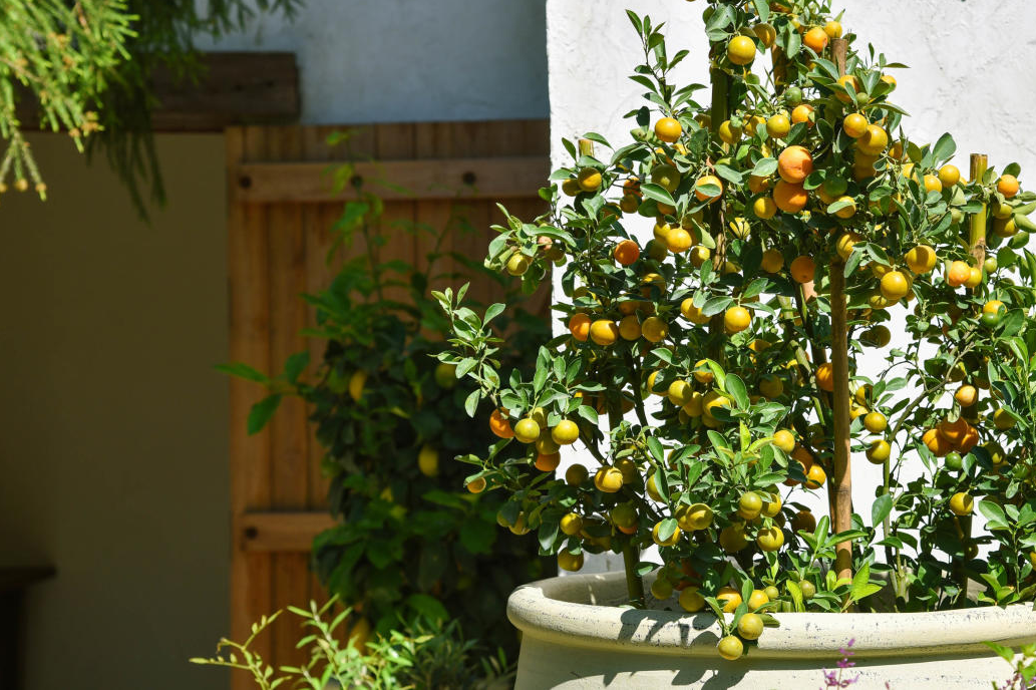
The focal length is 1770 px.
Q1. Please tell me the depth of the pot rim at (777, 642) as seen from the camera.
1) 3.73 metres
2) 1.98 metres
A1. 2

Q2. Is the camera closer to the bamboo support stake at (839, 389) than to the vertical wood plank at (288, 410)?
1) No
2) Yes
A2. 2

Q3. Does the wooden gate at (277, 310) lie beyond 2 metres of the camera?
1) No
2) Yes
A3. 2

